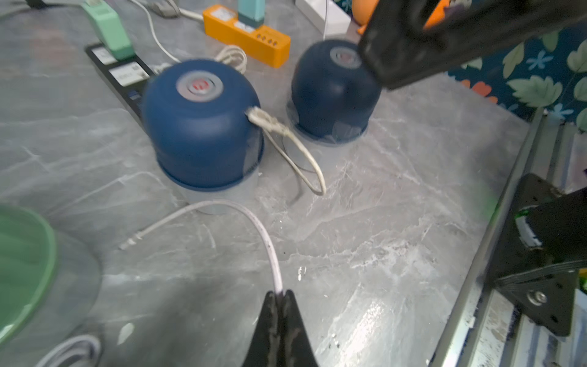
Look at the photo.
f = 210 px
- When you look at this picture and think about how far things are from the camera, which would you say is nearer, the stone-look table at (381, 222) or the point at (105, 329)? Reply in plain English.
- Weighing the stone-look table at (381, 222) against the point at (105, 329) for camera distance, the nearer is the point at (105, 329).
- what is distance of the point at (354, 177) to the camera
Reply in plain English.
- The point at (354, 177) sits 26.4 centimeters from the camera.
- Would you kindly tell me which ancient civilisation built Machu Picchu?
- Machu Picchu was built by the Inca civilisation in the fifteenth century.
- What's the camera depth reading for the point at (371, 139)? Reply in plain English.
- The distance from the camera to the point at (371, 139) is 30.4 centimeters.
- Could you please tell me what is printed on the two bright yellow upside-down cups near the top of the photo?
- The two upside-down cups are actually dark blue rather than yellow, and each has a round emblem on its base.
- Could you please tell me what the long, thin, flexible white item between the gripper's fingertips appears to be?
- A white cable
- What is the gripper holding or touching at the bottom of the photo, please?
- A thin white cord
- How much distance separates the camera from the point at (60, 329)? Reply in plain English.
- The distance from the camera to the point at (60, 329) comes out to 14.6 centimeters.
